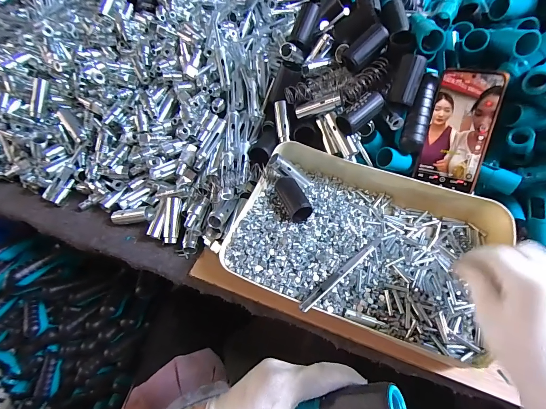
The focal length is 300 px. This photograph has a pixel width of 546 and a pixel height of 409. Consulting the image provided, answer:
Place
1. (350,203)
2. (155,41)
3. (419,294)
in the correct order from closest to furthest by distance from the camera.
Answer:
(419,294), (350,203), (155,41)

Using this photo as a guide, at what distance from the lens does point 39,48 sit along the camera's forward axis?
0.562 meters

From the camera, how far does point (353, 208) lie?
17.10 inches

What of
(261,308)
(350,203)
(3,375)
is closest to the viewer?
(261,308)

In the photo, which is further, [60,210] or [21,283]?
[21,283]

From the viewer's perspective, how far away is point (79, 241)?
1.609 ft

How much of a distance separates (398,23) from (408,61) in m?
0.088

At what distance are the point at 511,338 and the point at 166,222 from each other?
0.424m

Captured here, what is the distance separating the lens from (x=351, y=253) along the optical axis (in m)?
0.376

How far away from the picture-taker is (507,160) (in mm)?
431

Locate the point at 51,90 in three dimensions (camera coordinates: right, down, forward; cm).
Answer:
(-40.2, -20.6, 53.5)

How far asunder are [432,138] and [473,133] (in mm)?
48

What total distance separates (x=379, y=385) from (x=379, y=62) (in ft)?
1.263

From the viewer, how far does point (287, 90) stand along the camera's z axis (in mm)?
421

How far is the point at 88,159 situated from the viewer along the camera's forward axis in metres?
0.526

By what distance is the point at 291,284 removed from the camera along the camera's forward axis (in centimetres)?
35.7

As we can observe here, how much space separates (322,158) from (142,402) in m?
0.476

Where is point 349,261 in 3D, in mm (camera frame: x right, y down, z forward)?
(94, 71, 366)

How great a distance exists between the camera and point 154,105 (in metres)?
0.495

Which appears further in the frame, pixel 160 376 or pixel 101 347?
pixel 101 347

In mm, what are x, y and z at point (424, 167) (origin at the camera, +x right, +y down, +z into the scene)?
(215, -52, 418)

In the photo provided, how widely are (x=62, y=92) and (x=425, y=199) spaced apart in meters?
0.646

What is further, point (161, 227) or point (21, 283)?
point (21, 283)
